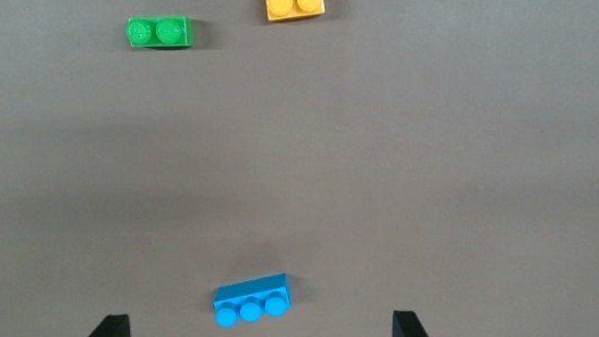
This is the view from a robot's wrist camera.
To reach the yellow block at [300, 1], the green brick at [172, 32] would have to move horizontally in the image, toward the right.
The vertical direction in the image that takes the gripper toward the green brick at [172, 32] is up.
